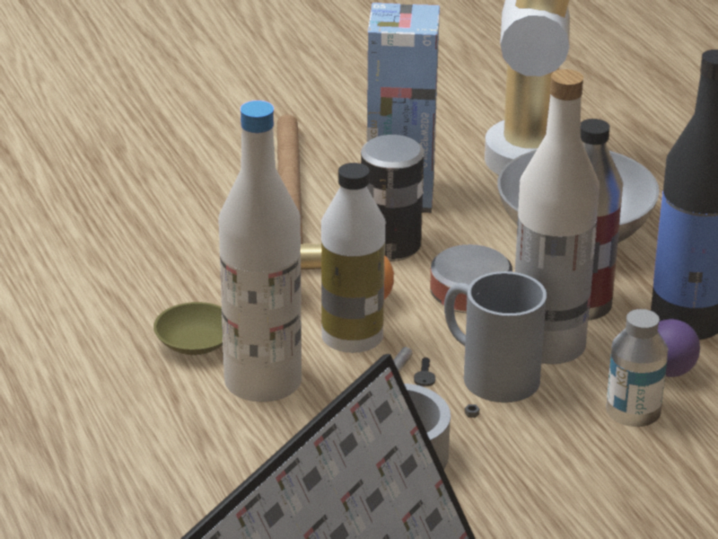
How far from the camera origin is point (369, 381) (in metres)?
1.709

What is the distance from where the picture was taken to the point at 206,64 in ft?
8.394

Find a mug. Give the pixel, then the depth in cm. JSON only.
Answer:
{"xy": [501, 334], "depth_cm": 193.4}

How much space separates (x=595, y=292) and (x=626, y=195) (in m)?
0.212

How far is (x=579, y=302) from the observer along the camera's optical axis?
200.0 centimetres

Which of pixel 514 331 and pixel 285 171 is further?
pixel 285 171

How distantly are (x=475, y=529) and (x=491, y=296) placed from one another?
0.883 ft

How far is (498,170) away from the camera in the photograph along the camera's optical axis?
232.7cm

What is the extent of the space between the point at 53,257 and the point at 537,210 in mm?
554

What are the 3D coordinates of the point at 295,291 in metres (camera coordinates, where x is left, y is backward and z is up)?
(0.060, -1.929, -0.021)

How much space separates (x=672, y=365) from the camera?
198.3 cm

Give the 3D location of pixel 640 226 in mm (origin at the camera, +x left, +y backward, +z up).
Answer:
(-299, -2177, 45)

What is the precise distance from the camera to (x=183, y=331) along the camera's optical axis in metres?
2.066

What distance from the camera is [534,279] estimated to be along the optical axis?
197.2 cm

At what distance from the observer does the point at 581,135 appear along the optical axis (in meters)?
2.006

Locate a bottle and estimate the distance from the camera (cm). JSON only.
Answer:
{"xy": [560, 222], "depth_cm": 194.0}

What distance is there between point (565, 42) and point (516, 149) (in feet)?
0.490

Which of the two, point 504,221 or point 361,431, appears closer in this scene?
point 361,431
